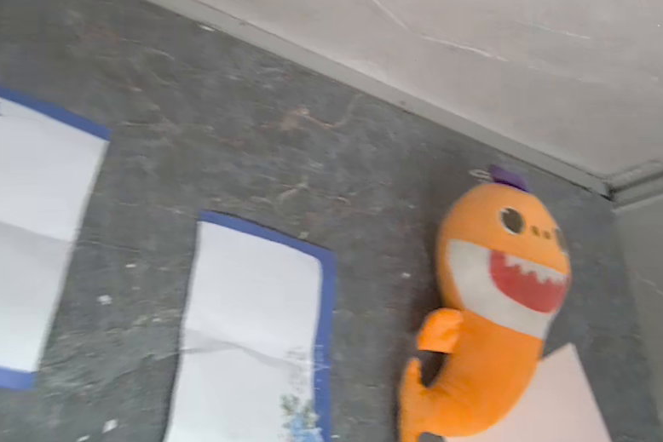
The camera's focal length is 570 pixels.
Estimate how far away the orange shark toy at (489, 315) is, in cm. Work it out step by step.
Physical size ≈ 20.1 cm
Edges: (460, 435), (522, 183)
Apparent size = √((522 - 460)² + (435 - 183)²) = 260 px
Distance = focal length × physical size / apparent size = 570 × 20.1 / 260 = 44.1 cm
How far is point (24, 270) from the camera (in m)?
0.342
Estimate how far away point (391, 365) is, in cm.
46.3
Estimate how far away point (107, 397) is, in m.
0.344
